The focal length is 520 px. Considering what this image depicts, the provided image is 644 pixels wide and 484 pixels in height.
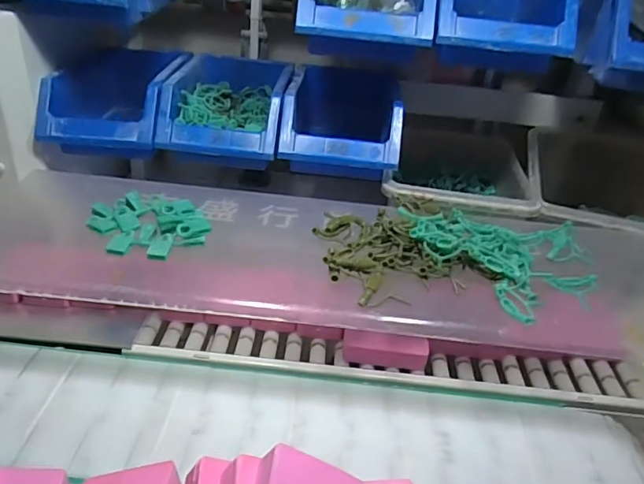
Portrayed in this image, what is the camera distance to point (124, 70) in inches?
26.25

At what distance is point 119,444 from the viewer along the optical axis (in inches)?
15.09

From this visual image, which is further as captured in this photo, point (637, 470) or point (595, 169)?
point (595, 169)

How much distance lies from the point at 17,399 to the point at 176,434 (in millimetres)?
130

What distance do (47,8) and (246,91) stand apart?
0.233 metres

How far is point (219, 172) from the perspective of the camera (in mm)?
763

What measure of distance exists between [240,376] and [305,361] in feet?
0.227

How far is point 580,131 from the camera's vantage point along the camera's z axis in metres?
0.674

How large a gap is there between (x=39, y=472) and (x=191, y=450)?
100 mm

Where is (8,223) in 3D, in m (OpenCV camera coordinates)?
(-0.272, -0.016, 0.451)

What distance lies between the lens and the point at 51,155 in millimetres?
578

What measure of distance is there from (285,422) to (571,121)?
525 millimetres

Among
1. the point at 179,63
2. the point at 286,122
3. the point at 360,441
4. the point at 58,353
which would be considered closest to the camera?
the point at 360,441

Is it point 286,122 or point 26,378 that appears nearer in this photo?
point 26,378

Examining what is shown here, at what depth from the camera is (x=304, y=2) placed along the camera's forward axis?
1.513 feet

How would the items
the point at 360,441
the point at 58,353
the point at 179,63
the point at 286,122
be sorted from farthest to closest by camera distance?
the point at 179,63, the point at 286,122, the point at 58,353, the point at 360,441

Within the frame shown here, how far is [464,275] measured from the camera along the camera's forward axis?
0.431 meters

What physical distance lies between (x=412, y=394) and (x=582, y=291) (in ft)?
0.547

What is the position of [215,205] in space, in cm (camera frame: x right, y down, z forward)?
(-10.2, -3.5, 49.9)

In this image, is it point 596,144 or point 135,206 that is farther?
point 596,144

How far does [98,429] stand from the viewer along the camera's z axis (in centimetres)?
39.2

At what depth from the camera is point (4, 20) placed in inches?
19.02

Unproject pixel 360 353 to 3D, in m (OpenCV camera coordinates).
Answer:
(0.036, 0.103, 0.481)
